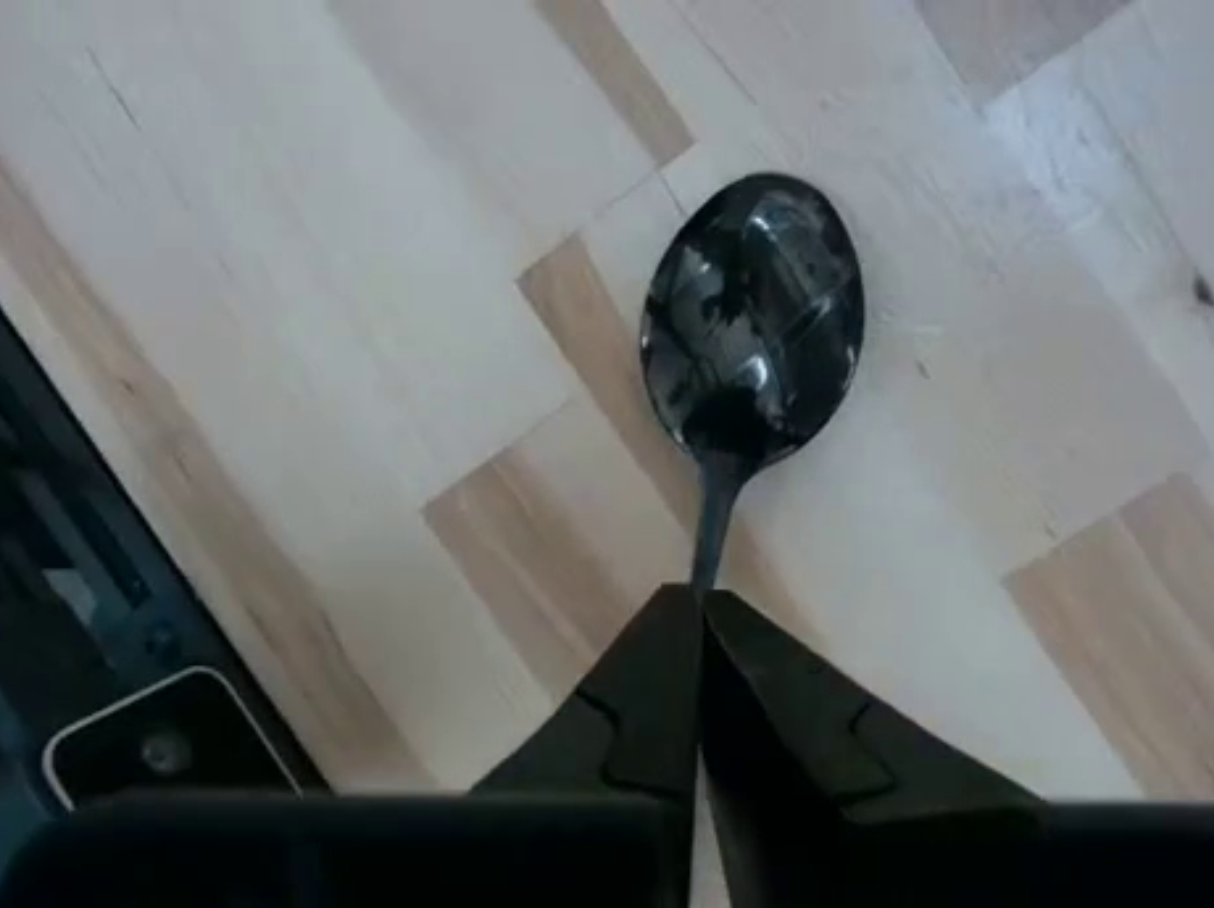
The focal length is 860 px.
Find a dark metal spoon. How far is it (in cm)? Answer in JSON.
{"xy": [751, 314], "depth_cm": 14.7}
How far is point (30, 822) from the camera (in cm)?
13.6
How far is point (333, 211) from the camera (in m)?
0.170
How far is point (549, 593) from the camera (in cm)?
17.3
